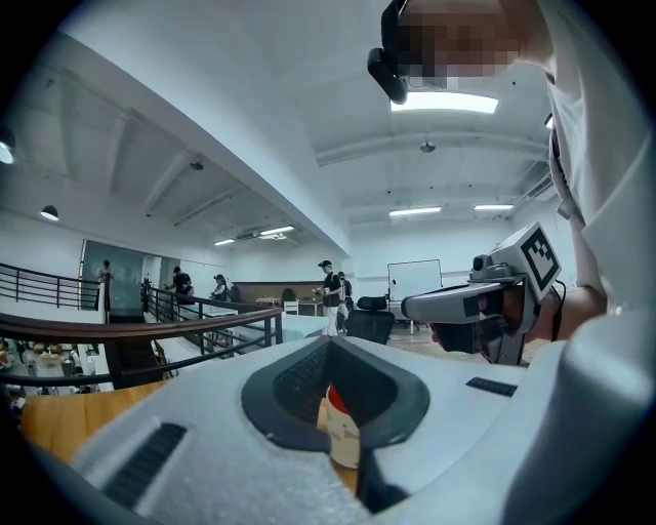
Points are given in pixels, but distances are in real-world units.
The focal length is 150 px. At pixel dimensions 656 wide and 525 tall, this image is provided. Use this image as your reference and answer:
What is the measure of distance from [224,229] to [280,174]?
4.989m

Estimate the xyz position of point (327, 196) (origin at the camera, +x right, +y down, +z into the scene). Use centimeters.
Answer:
(0.5, -131.0, 303.2)

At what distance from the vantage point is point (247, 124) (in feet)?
3.297

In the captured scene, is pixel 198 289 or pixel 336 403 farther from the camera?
pixel 198 289

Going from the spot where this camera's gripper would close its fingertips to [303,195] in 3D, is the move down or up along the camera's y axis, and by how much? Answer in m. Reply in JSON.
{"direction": "up", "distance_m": 0.947}

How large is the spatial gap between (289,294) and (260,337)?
4.355 meters

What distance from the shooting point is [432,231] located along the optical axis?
4.317m

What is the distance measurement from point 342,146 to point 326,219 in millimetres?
1340

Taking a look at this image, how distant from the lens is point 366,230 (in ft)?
16.277

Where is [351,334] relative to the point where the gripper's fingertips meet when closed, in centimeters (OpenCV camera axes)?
(23.8, 71.6, 139.1)

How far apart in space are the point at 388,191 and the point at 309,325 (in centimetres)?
353.1

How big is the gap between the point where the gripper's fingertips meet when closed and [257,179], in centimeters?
152.7

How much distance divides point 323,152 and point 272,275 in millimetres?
4691

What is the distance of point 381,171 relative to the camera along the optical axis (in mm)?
2913

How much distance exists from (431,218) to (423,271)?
7.252 ft

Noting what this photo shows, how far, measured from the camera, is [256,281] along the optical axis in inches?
234.13

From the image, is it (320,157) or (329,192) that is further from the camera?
(329,192)

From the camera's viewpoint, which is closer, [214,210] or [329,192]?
[329,192]

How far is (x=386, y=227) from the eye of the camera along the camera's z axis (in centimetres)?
476.8

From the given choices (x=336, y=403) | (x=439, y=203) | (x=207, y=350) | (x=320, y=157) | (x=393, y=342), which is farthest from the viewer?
(x=439, y=203)

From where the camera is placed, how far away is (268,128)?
1.276 m

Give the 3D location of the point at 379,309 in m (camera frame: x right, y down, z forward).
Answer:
(0.545, 0.508, 1.526)

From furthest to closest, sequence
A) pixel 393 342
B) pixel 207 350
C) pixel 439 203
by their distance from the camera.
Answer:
pixel 439 203
pixel 393 342
pixel 207 350

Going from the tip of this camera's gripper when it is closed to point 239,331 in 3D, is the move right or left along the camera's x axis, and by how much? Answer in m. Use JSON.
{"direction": "left", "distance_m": 1.171}

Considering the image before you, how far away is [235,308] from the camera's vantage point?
1.640 m

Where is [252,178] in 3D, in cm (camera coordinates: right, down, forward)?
(-67.3, -73.7, 122.9)

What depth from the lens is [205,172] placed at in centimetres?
250.5
